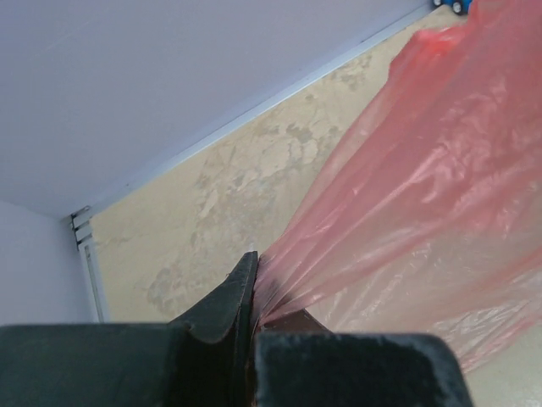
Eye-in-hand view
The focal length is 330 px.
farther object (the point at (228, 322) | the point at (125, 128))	The point at (125, 128)
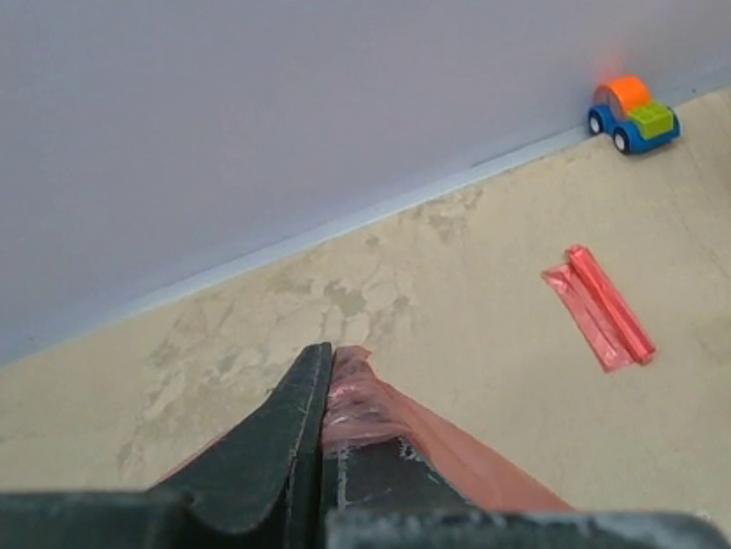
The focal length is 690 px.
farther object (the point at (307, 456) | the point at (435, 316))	The point at (435, 316)
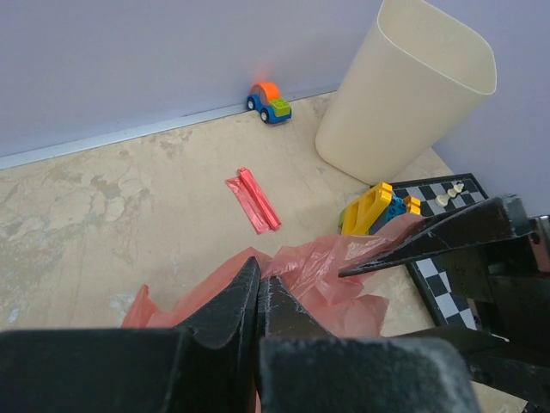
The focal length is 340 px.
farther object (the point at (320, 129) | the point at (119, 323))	The point at (320, 129)
